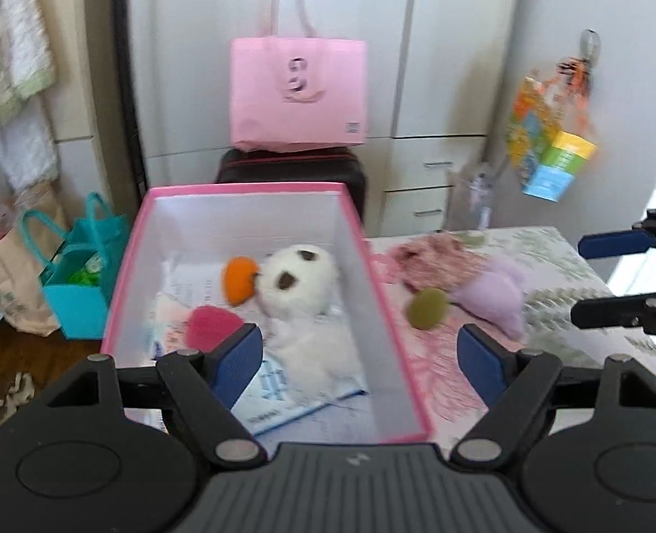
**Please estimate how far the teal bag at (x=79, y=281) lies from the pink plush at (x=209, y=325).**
29.7 inches.

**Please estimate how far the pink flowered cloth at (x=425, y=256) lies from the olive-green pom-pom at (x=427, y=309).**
2.9 inches.

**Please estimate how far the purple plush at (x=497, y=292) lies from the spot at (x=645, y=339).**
9.4 inches.

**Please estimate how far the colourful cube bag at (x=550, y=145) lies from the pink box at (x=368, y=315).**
28.4 inches.

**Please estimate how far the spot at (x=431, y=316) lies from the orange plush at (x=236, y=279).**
8.0 inches.

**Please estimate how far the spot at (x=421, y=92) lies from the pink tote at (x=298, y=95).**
15.8 inches.

